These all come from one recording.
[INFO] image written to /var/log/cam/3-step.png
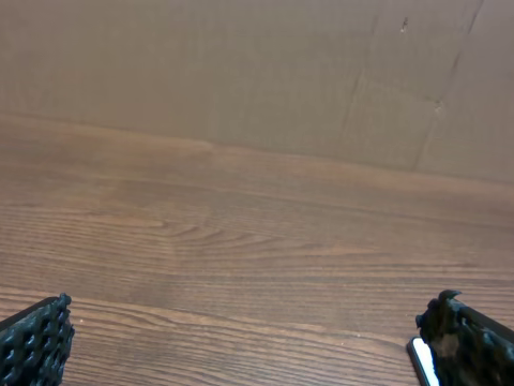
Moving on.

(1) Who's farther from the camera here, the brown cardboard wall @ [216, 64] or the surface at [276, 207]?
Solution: The brown cardboard wall @ [216, 64].
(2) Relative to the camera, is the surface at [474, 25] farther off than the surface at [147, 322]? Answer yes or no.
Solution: Yes.
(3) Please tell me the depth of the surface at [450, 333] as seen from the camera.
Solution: Around 9.2 centimeters.
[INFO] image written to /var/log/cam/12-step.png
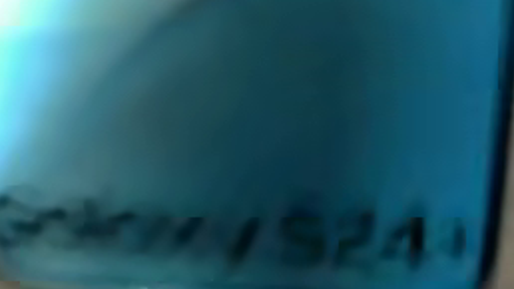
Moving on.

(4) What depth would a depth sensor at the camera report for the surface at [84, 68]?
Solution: Around 8.0 centimeters.
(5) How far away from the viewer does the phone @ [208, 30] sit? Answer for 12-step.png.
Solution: Around 7.8 centimeters.
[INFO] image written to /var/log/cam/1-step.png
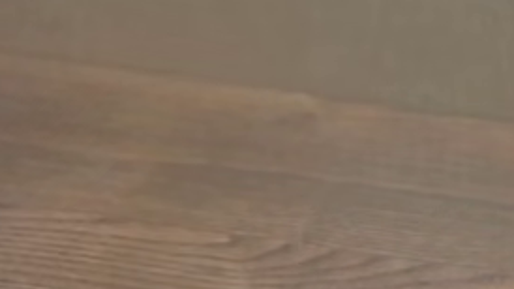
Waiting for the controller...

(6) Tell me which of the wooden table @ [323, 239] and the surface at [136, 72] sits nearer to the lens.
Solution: The wooden table @ [323, 239].
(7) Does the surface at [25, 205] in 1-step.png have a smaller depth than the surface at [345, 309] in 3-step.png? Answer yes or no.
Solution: No.
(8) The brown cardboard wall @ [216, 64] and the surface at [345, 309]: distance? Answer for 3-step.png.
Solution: Around 41.8 centimeters.
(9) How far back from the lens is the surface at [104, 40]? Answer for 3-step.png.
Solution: Around 54.2 centimeters.
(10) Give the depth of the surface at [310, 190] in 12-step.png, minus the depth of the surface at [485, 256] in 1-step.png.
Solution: -31.2 centimeters.
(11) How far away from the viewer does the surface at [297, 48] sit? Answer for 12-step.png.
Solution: Around 7.8 centimeters.
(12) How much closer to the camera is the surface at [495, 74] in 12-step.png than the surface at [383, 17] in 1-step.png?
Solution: 50.6 centimeters.
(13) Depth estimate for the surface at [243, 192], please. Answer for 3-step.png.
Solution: Around 48.4 centimeters.
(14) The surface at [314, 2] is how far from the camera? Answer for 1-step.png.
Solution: Around 59.3 centimeters.
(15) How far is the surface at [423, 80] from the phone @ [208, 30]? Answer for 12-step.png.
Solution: Around 2.5 centimeters.
